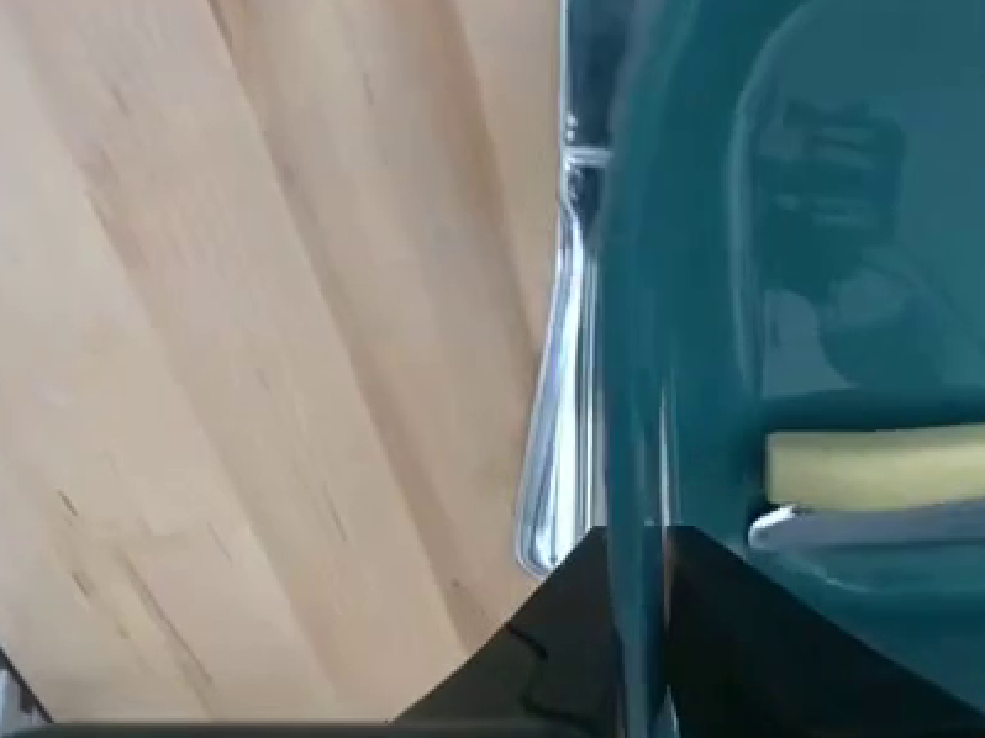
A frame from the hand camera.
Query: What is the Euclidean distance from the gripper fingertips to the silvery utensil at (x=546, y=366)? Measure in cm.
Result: 8.9
